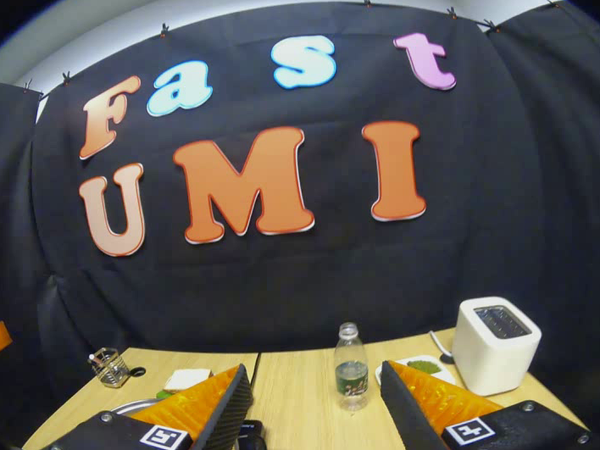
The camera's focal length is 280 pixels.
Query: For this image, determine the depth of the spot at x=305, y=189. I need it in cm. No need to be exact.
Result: About 70 centimeters.
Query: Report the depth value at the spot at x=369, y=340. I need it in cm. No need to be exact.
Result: About 73 centimeters.
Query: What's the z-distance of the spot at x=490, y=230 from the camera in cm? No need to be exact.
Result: About 68 centimeters.
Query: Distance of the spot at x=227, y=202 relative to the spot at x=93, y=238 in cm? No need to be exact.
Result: About 54 centimeters.
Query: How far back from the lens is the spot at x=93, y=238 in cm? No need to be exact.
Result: About 74 centimeters.
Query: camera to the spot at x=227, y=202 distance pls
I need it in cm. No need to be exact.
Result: About 70 centimeters.
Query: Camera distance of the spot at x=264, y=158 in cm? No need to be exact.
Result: About 69 centimeters.
